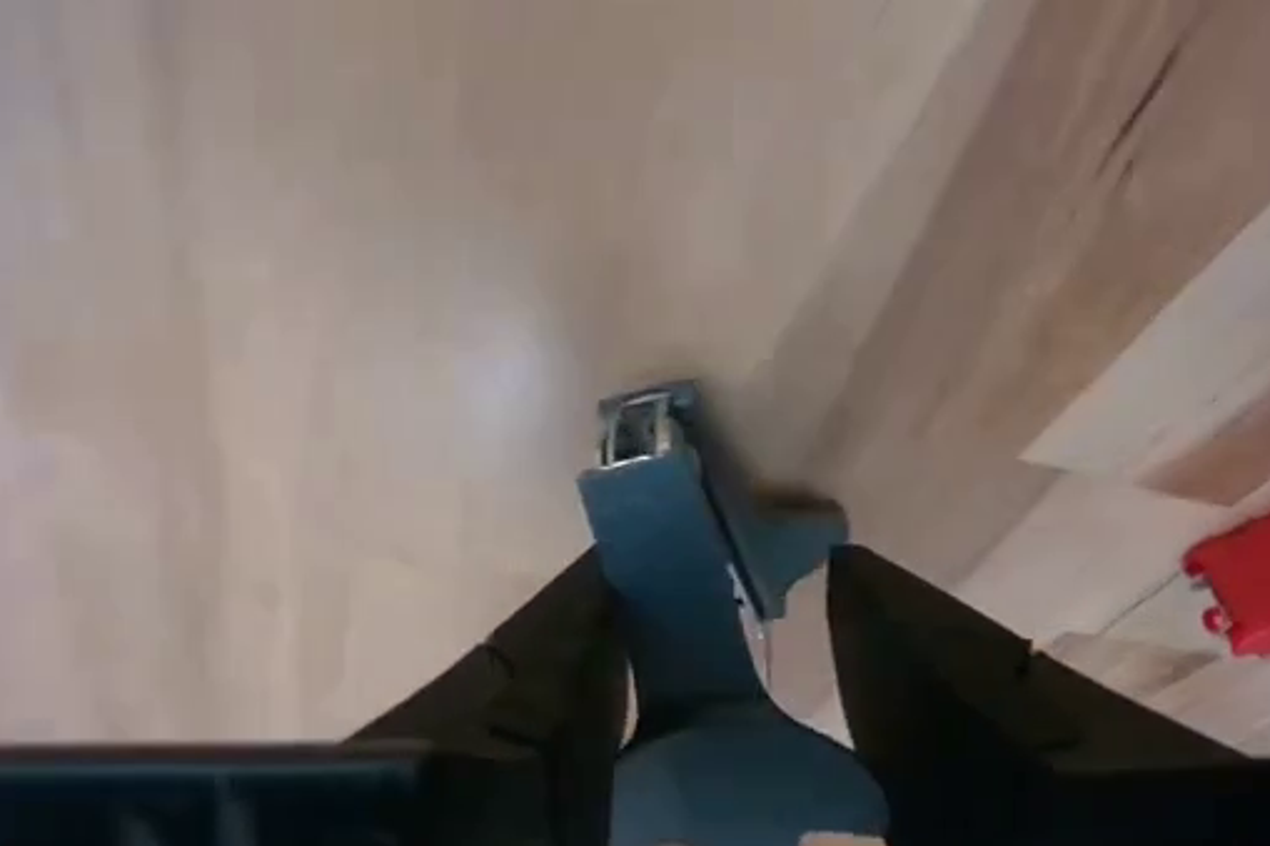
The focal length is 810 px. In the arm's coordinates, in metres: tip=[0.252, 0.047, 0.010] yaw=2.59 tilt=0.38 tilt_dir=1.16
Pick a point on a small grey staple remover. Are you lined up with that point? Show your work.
Small grey staple remover: pixel (679, 587)
Going straight down, the gripper lands at: (735, 596)
Error right in the image ≈ -0.009 m
Error up in the image ≈ 0.014 m
Image right, in the arm's axes = (cos(yaw), sin(yaw)) = (cos(2.59), sin(2.59)) = (-0.852, 0.524)
Image up, in the arm's axes = (-sin(yaw), cos(yaw)) = (-0.524, -0.852)
Move = error right × image right + error up × image up = -0.009 × (-0.852, 0.524) + 0.014 × (-0.524, -0.852) = (0.000, -0.017) m
Goal = tip + move = (0.252, 0.047) + (0.000, -0.017) = (0.252, 0.030) m
Length of the move = √(0.000² + (-0.017)²) = 0.017 m
Lined up (within 0.02 m)? 0.017 < 0.02, so yes
